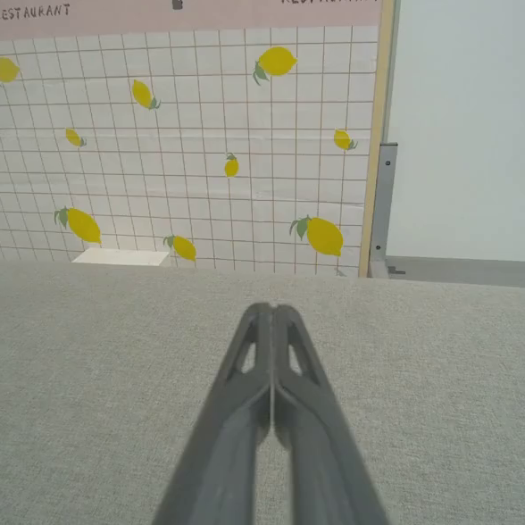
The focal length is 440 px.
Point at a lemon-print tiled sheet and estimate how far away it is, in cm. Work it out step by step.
Pixel: (95, 144)
Opposite edges: (104, 246), (106, 34)
Size in the image = sqrt((106 - 104)^2 + (246 - 34)^2) = 212 px
Actual size: about 47.5 cm
Depth = focal length * actual size / size in the image = 440 * 47.5 / 212 = 98.6 cm
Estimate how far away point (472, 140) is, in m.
1.012
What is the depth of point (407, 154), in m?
1.051
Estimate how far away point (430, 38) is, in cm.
93.4
